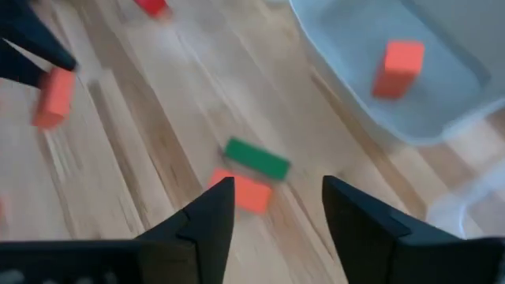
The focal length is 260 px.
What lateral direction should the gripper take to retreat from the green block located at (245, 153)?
right

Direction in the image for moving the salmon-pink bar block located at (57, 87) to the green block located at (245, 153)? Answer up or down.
down

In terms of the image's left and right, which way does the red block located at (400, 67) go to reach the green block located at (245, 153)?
left

